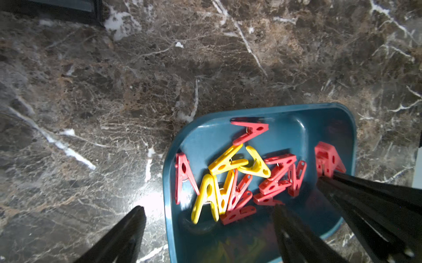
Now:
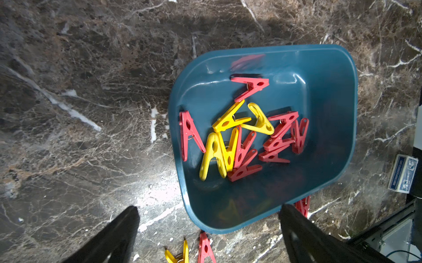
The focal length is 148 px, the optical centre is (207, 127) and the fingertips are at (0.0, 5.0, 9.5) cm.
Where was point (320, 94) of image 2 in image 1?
[319, 140]
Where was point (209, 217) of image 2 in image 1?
out of view
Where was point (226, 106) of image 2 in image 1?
[224, 147]
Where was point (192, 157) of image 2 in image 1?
[185, 198]
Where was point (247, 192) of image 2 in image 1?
[239, 236]
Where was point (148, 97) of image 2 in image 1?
[146, 137]
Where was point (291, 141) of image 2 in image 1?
[288, 185]
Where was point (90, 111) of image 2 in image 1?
[86, 149]
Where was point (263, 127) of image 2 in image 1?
[259, 171]
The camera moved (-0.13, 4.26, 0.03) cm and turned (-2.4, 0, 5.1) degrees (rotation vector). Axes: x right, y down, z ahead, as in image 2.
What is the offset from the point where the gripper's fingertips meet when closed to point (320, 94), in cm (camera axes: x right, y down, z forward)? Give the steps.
Match in image 1: (319, 140)
Lens distortion: small, but non-square pixels can throw off triangulation
Depth ≈ 23.5 cm
Right of the camera ≈ 18.0 cm
Down from the camera ≈ -5.0 cm
Offset = (right, down, depth) − fingertips = (18.0, -5.0, 23.5) − (0.0, 5.0, 9.5) = (18.0, -10.0, 14.0) cm
Between the fingers? no
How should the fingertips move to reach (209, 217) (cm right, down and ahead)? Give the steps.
Match in image 1: out of view, so can't triangulate
Depth ≈ 15.2 cm
Right of the camera ≈ 0.2 cm
Down from the camera ≈ 8.6 cm
Offset = (right, down, depth) − fingertips = (0.2, 8.6, 15.2) − (0.0, 5.0, 9.5) = (0.2, 3.6, 5.7) cm
Between the fingers? no
